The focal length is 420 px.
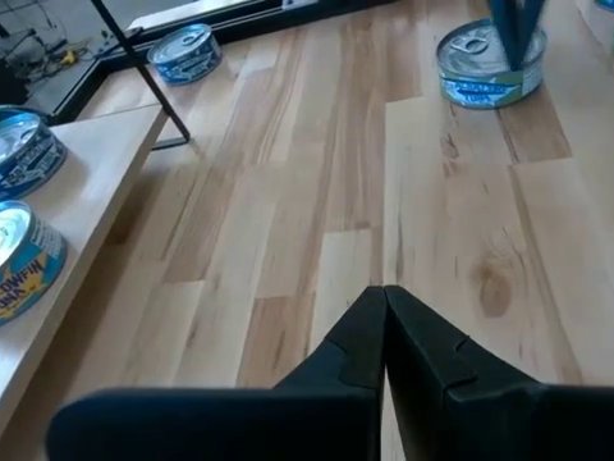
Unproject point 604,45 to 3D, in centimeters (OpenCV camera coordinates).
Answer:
(25.2, -15.7, 32.5)

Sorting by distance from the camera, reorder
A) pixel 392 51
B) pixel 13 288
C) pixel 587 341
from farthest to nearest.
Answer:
pixel 392 51 → pixel 13 288 → pixel 587 341

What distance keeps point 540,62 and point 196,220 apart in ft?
1.00

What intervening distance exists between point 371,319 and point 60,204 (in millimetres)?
350

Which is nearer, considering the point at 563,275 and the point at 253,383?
the point at 563,275

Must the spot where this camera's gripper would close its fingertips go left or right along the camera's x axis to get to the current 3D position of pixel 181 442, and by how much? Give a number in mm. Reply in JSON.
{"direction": "left", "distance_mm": 32}

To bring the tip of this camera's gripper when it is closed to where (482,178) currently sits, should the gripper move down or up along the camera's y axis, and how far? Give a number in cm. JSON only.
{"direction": "up", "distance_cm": 5.7}

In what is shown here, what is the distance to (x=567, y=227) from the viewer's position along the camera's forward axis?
0.771 ft

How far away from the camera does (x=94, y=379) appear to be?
0.947 feet

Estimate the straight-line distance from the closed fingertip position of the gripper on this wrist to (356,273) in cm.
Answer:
16.1

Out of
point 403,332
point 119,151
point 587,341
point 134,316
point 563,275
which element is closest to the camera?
point 403,332

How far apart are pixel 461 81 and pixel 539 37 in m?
0.07

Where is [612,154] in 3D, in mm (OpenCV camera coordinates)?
(204, -51, 256)

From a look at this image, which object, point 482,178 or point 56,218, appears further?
point 56,218

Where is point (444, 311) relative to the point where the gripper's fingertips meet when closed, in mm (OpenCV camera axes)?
(58, 27, 124)

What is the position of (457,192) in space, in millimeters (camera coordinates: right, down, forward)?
(106, -26, 282)

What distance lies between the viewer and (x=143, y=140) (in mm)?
383

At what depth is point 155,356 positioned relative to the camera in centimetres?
28.3

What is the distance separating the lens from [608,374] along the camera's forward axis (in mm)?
181

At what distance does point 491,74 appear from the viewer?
0.30 meters

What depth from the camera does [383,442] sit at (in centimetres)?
20.0

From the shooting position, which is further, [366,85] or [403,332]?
[366,85]

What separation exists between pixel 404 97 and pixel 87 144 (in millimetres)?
299

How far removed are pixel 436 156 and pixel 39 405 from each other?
1.072 feet

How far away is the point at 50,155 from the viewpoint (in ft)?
1.27

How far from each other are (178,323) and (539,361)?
227 mm

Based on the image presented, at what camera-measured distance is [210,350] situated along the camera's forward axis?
0.27 m
